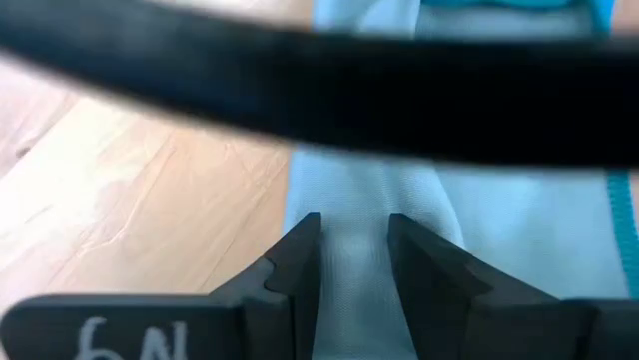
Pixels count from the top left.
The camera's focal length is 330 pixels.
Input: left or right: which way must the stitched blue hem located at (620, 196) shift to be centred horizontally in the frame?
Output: left
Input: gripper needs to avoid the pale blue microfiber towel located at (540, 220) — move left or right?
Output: left
